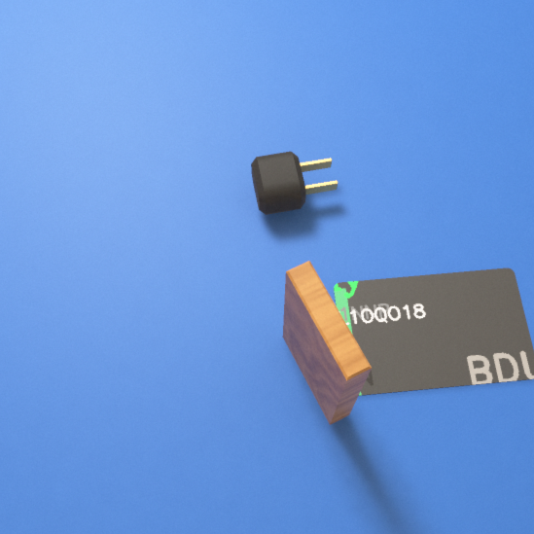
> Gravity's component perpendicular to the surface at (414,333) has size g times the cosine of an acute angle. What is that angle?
0 deg
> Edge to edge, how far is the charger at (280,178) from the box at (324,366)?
0.057 m
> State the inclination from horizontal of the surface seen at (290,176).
1 deg
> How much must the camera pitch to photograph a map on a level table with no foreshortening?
24 deg
